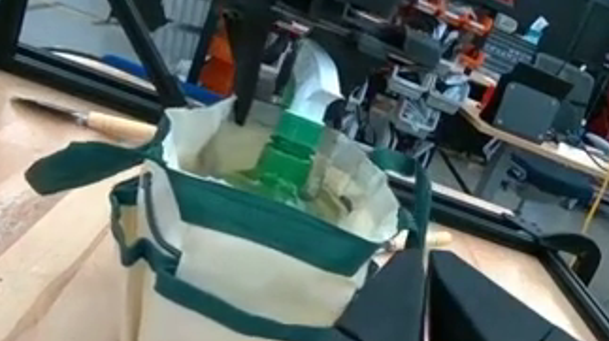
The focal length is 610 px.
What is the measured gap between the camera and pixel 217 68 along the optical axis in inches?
108.12

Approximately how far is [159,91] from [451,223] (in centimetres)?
40.3

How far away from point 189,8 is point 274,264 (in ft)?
8.738

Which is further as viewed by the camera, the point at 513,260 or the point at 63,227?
the point at 513,260

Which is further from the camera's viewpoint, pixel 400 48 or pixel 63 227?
pixel 63 227

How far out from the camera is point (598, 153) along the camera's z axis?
8.929ft

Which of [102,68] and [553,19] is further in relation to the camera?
[553,19]

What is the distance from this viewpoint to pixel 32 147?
1.896 feet

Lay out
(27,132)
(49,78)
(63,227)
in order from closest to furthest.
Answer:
(63,227)
(27,132)
(49,78)

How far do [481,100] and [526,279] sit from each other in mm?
1921

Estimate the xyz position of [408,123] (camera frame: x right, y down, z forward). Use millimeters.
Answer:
(412, -186, 2371)

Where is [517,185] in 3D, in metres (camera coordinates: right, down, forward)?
(1.260, 0.088, 3.491)

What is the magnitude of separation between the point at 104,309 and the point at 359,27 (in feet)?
0.795

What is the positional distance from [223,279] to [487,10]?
88.33 inches

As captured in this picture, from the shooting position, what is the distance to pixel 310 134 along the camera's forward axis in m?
0.390

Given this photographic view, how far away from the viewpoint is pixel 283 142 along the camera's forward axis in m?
0.392

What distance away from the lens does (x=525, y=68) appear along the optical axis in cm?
228.1

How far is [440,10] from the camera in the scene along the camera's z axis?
7.411 ft

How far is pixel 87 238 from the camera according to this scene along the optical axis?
1.539 ft

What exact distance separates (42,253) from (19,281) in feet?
0.121

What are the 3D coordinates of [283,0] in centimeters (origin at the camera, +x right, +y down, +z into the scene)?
(-1.2, -10.5, 37.8)

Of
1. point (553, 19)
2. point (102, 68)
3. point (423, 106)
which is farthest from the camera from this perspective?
point (553, 19)

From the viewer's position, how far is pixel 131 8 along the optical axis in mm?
721
